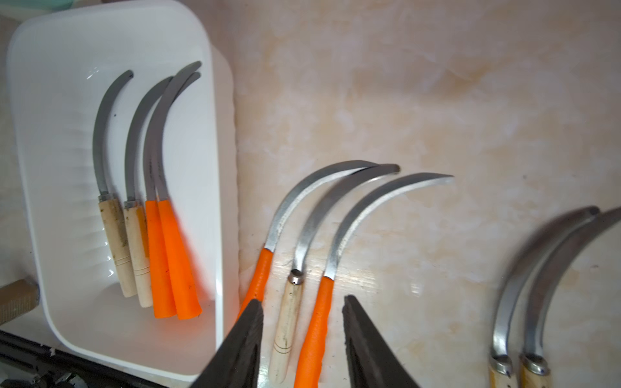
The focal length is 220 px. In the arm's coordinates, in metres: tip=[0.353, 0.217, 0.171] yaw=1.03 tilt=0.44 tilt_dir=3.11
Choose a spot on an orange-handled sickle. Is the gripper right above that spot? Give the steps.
Orange-handled sickle: pixel (165, 310)
Where the gripper would land: (335, 223)
Offset right in the picture ≈ -0.222 m
Offset up in the picture ≈ -0.118 m
Picture right, in the arm's axes = (cos(yaw), sin(yaw)) = (cos(1.03), sin(1.03)) = (0.515, 0.857)
Picture up, in the arm's axes = (-sin(yaw), cos(yaw)) = (-0.857, 0.515)
Move = offset right × picture right + offset up × picture up = -0.222 × (0.515, 0.857) + (-0.118) × (-0.857, 0.515) = (-0.013, -0.251) m
Target = tip + move = (0.353, 0.217) + (-0.013, -0.251) = (0.340, -0.034) m
Length of the move = √((-0.013)² + (-0.251)²) = 0.251 m
Lined up (within 0.02 m)? 0.251 ≥ 0.02, so no
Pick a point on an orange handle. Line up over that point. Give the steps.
Orange handle: pixel (182, 279)
Where the gripper would land: (335, 223)
Offset right in the picture ≈ -0.196 m
Offset up in the picture ≈ -0.077 m
Picture right, in the arm's axes = (cos(yaw), sin(yaw)) = (cos(1.03), sin(1.03)) = (0.515, 0.857)
Picture up, in the arm's axes = (-sin(yaw), cos(yaw)) = (-0.857, 0.515)
Move = offset right × picture right + offset up × picture up = -0.196 × (0.515, 0.857) + (-0.077) × (-0.857, 0.515) = (-0.035, -0.208) m
Target = tip + move = (0.353, 0.217) + (-0.035, -0.208) = (0.318, 0.009) m
Length of the move = √((-0.035)² + (-0.208)²) = 0.211 m
Already lined up (within 0.02 m)? 0.211 ≥ 0.02, so no
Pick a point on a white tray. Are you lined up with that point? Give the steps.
White tray: pixel (72, 50)
Where the gripper would land: (335, 223)
Offset right in the picture ≈ -0.279 m
Offset up in the picture ≈ 0.175 m
Picture right, in the arm's axes = (cos(yaw), sin(yaw)) = (cos(1.03), sin(1.03)) = (0.515, 0.857)
Picture up, in the arm's axes = (-sin(yaw), cos(yaw)) = (-0.857, 0.515)
Move = offset right × picture right + offset up × picture up = -0.279 × (0.515, 0.857) + 0.175 × (-0.857, 0.515) = (-0.294, -0.149) m
Target = tip + move = (0.353, 0.217) + (-0.294, -0.149) = (0.059, 0.068) m
Length of the move = √((-0.294)² + (-0.149)²) = 0.330 m
Lined up (within 0.02 m)? 0.330 ≥ 0.02, so no
